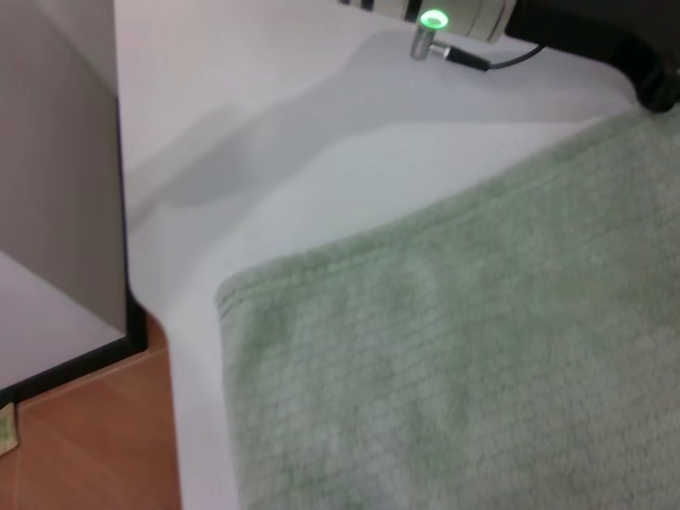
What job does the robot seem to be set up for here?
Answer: Probably handling or folding cloth
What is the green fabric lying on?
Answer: A white table
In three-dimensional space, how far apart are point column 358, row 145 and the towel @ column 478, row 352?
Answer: 169 mm.
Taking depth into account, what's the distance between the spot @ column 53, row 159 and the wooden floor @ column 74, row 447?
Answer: 561 mm.
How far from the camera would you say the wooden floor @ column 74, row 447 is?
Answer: 1272 mm.
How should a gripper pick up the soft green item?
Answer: Pinch it gently by a corner or edge
